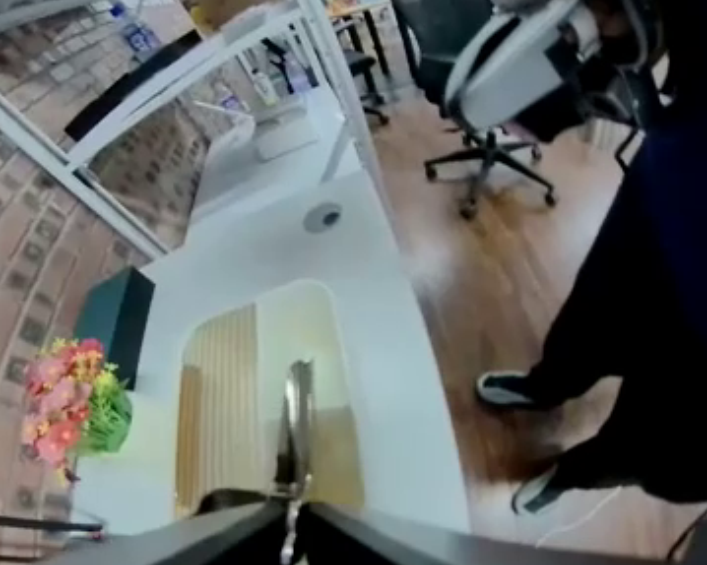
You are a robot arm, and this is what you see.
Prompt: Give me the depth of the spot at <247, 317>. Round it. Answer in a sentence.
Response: The z-distance from the camera to the spot at <247, 317> is 23 centimeters.

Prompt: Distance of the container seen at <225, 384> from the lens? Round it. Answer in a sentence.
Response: Judging by eye, the container seen at <225, 384> is 20 centimeters from the camera.

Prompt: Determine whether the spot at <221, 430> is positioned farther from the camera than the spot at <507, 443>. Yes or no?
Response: No

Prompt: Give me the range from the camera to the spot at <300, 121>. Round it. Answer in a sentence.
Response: The spot at <300, 121> sits 89 centimeters from the camera.

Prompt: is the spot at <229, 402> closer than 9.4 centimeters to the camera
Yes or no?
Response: No

